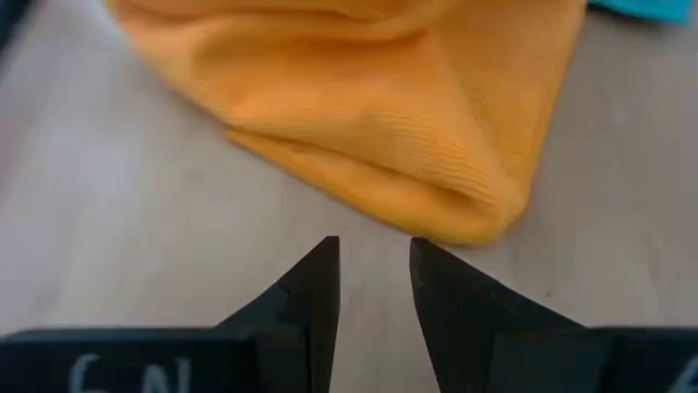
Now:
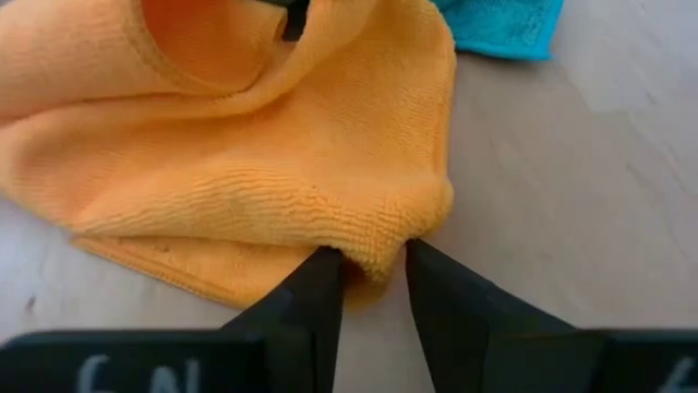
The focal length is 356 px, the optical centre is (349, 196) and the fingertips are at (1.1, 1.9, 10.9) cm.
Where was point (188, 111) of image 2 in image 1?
[341, 32]
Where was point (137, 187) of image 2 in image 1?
[291, 93]
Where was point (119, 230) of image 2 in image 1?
[266, 131]
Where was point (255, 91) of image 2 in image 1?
[399, 20]
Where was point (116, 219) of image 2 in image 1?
[267, 122]
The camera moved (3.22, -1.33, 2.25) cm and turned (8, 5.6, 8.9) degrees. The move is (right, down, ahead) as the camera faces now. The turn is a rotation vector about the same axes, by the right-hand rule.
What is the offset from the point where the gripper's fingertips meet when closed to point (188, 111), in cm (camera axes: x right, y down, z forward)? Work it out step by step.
Same point in image 1: (341, 32)
Lens distortion: small
With the camera's turn undone = (341, 32) rotated by (-8, -5.6, -8.9) degrees = (287, 93)
Shift in x = 287 - 188 = 99 px
Pixels from centre = 287 - 349 = -62 px
Depth = (focal length × move right - pixels from centre × move ahead) / shift = (356 × 3.22 - (-62) × 2.25) / 99 = (1146.32 - (-139.5)) / 99 = 1285.82 / 99 = 13.0 cm
Right of the camera = (x - centre x) × depth / focal length = (188 - 349) × 13.0 / 356 = -5.9 cm
Down from the camera = (y - centre y) × depth / focal length = (111 - 196) × 13.0 / 356 = -3.1 cm
From the fingertips = (right, down, depth) - fingertips = (-5.9, -3.1, 13.0) - (1.1, 1.9, 10.9) = (-7.0, -5.0, 2.1) cm
Between the fingers? no
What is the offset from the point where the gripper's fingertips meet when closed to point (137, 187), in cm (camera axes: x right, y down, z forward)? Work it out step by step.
Same point in image 1: (291, 93)
Lens distortion: small
With the camera's turn undone = (291, 93) rotated by (-8, -5.6, -8.9) degrees = (245, 156)
Shift in x = 245 - 137 = 108 px
Pixels from centre = 245 - 349 = -104 px
Depth = (focal length × move right - pixels from centre × move ahead) / shift = (356 × 3.22 - (-104) × 2.25) / 108 = (1146.32 - (-234)) / 108 = 1380.32 / 108 = 12.8 cm
Right of the camera = (x - centre x) × depth / focal length = (137 - 349) × 12.8 / 356 = -7.6 cm
Down from the camera = (y - centre y) × depth / focal length = (187 - 196) × 12.8 / 356 = -0.3 cm
From the fingertips = (right, down, depth) - fingertips = (-7.6, -0.3, 12.8) - (1.1, 1.9, 10.9) = (-8.7, -2.2, 1.9) cm
Between the fingers? no
